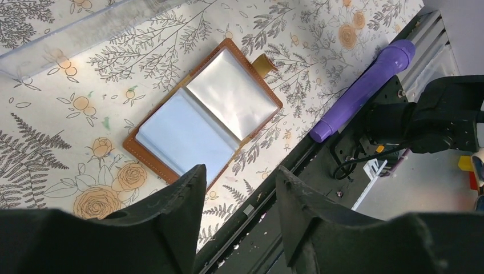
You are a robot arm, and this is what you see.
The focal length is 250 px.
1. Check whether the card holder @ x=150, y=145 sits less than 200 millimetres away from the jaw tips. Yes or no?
yes
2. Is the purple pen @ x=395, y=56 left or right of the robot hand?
right
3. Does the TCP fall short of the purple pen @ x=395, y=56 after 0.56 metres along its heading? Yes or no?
no
